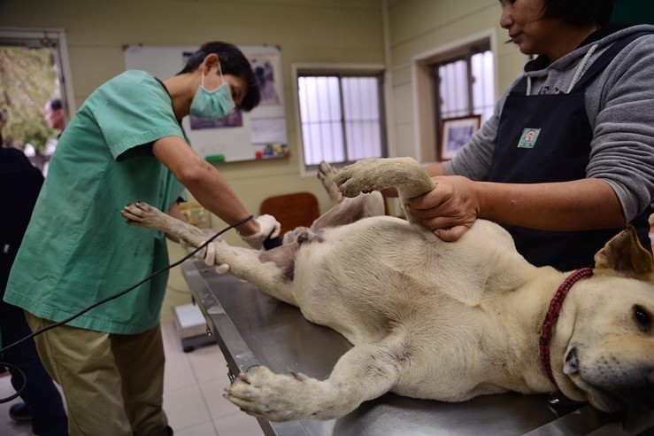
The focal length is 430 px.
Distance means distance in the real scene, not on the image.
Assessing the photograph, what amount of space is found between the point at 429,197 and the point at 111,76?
378 cm

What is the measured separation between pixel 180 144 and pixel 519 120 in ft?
3.46

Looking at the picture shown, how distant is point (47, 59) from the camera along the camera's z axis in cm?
614

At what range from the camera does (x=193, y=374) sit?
10.3 ft

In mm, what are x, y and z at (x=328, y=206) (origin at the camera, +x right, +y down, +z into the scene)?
(20, -135, 4883)

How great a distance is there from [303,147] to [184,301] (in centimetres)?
203

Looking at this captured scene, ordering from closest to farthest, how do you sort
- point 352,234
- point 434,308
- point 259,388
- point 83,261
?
1. point 259,388
2. point 434,308
3. point 352,234
4. point 83,261

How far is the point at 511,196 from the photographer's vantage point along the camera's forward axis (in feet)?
3.33

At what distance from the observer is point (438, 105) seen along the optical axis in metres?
4.75

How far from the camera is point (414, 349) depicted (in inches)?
40.8

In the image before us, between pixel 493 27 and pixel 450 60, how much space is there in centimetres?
83

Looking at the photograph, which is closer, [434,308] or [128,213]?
[434,308]

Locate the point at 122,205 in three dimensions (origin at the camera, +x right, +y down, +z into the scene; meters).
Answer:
(-0.73, -0.05, 1.54)

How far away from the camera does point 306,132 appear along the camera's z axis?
483cm

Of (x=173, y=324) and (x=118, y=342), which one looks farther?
(x=173, y=324)

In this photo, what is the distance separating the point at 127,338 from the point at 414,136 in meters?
3.76

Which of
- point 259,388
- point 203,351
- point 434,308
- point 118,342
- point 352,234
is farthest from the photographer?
point 203,351

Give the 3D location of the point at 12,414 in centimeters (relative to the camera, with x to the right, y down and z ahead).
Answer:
(-197, 123, 269)

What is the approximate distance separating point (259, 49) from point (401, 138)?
189 centimetres

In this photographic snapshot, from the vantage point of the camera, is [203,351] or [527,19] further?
[203,351]

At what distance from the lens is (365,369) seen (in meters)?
0.97

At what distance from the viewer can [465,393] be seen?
1.00 metres

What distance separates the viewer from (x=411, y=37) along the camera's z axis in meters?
4.59
